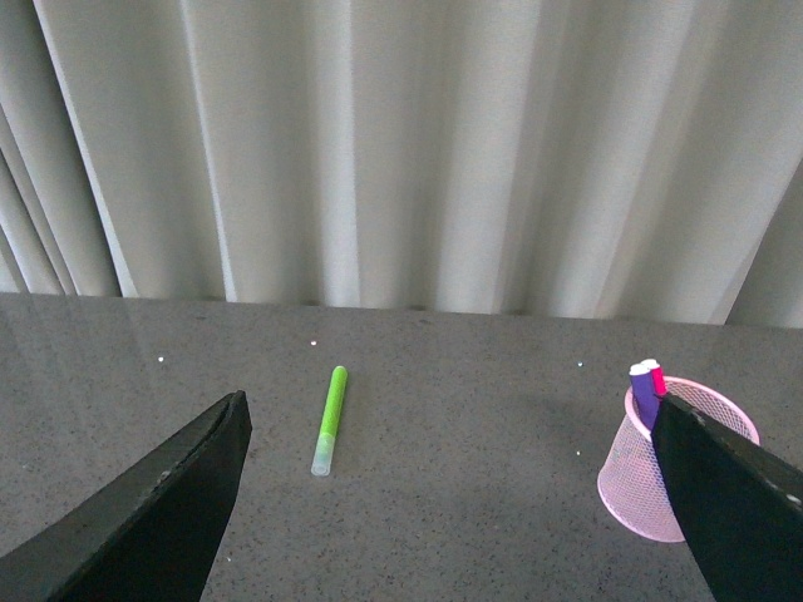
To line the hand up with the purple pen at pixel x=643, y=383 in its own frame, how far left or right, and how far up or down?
The gripper should go 16 cm right and 16 cm down.
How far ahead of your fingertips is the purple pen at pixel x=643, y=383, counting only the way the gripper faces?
The purple pen at pixel x=643, y=383 is 20 cm ahead.
